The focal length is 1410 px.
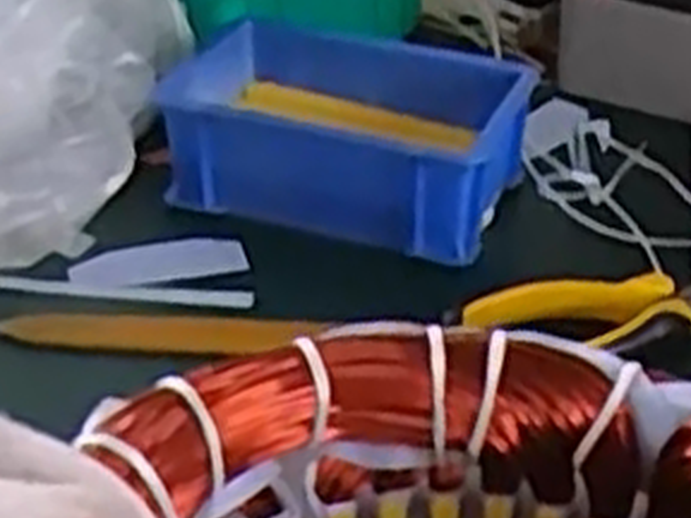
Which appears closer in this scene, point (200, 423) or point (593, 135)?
point (200, 423)

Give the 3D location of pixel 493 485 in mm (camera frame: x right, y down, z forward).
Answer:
(26, 40, 248)

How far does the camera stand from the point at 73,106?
57.8 centimetres

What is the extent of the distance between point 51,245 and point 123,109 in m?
0.08

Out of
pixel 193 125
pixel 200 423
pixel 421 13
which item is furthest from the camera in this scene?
pixel 421 13

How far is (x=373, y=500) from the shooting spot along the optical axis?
9.83 inches

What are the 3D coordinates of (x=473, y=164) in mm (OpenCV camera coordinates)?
(51, -38, 559)

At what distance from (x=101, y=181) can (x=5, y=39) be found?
0.07 metres

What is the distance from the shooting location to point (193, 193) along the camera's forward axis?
0.61 meters

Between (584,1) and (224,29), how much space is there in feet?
0.59

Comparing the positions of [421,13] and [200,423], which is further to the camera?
[421,13]

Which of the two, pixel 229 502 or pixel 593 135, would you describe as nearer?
pixel 229 502

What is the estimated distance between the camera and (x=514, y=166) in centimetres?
63.0

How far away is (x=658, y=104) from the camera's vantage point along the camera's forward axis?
68.8cm

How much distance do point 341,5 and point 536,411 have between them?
46.9 cm

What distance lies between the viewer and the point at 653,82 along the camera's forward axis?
0.69 metres

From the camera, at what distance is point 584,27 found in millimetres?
700

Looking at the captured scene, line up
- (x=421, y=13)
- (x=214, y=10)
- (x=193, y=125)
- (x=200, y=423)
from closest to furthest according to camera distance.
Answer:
1. (x=200, y=423)
2. (x=193, y=125)
3. (x=214, y=10)
4. (x=421, y=13)

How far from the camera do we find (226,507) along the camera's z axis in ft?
0.78

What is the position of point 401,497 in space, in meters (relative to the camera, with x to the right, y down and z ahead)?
(0.010, 0.042, 0.250)

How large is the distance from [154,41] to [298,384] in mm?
440

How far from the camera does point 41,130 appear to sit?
1.830ft
